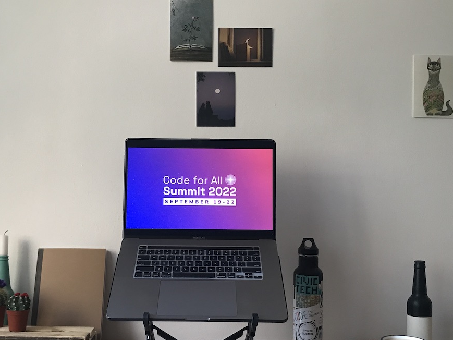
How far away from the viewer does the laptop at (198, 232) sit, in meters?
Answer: approx. 1.548 meters
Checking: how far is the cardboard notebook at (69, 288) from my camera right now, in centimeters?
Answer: approx. 165.7 centimeters
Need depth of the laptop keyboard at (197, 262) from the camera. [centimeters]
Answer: approx. 148.9 centimeters
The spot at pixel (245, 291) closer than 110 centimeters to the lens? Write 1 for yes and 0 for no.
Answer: 0
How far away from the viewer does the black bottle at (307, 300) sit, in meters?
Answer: approx. 1.550 meters
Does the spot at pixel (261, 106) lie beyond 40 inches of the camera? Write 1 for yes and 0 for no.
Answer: 1
